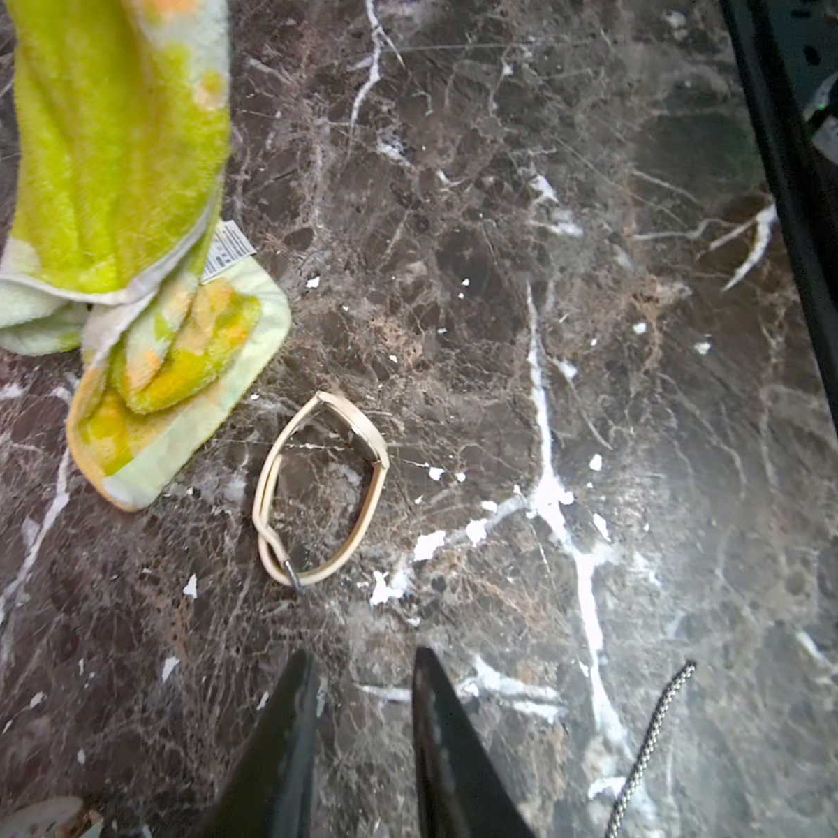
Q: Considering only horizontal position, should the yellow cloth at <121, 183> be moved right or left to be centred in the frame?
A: right
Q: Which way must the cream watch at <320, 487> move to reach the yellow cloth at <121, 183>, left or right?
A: left
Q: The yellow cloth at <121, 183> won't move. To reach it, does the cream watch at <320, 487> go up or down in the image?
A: up
